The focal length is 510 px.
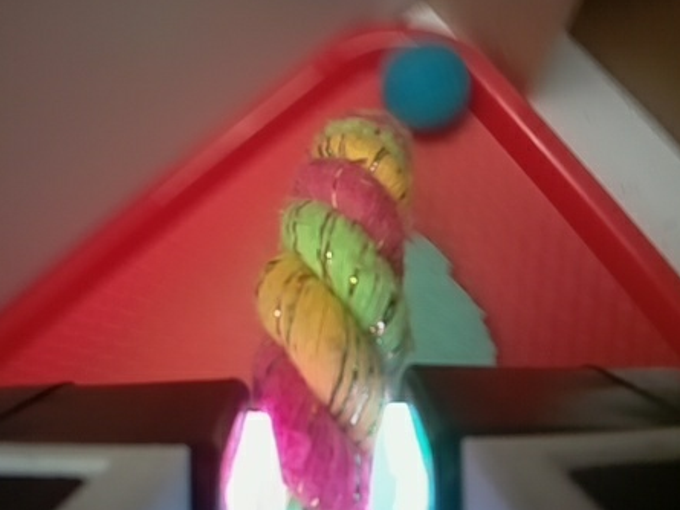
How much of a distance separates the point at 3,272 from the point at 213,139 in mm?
124

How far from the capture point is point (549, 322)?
227 mm

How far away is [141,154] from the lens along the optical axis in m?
0.229

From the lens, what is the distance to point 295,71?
0.804 ft

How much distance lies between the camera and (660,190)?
23.0cm

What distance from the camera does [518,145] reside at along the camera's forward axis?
0.758 feet

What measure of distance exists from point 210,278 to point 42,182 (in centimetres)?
8.9

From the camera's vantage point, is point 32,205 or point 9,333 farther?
point 9,333

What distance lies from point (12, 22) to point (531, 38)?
0.188m

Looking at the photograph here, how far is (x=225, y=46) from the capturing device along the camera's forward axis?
8.13 inches

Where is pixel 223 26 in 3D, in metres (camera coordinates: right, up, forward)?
(-0.047, 0.093, 0.197)

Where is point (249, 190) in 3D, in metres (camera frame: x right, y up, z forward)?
(-0.046, 0.033, 0.254)

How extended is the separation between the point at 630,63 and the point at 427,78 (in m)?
0.093

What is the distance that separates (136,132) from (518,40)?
6.62 inches

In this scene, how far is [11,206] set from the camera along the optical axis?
0.670ft

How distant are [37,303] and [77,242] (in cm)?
4.1

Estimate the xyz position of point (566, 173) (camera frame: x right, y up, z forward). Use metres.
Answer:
(0.098, 0.035, 0.220)

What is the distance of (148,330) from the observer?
0.254 meters

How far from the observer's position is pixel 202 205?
257mm
